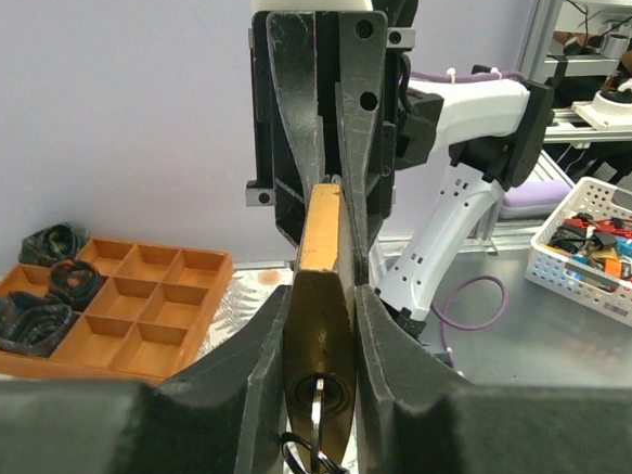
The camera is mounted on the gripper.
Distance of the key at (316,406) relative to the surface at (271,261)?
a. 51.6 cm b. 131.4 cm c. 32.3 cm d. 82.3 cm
d
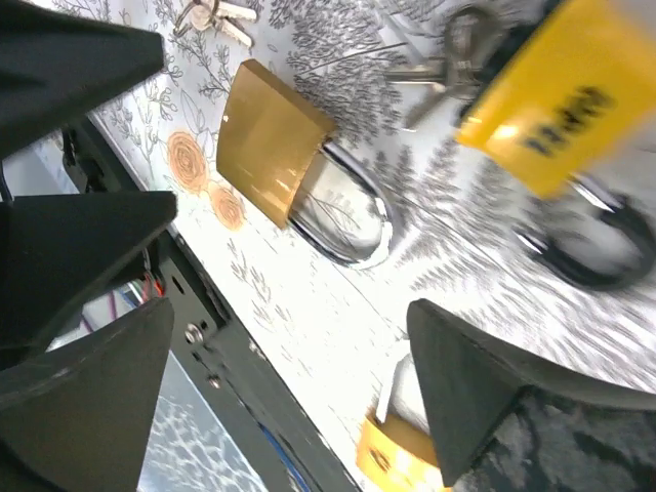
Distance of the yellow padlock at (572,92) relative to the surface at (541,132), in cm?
1.2 cm.
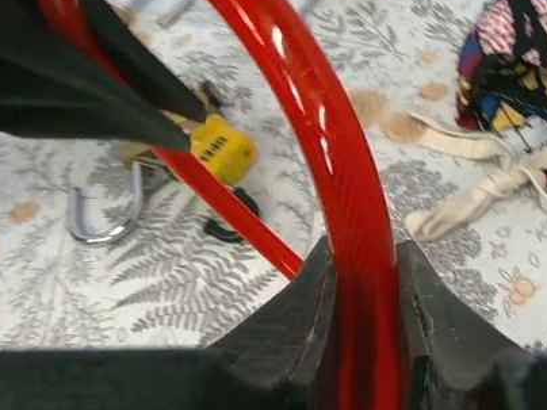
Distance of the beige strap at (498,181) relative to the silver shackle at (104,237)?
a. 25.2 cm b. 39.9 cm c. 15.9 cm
a
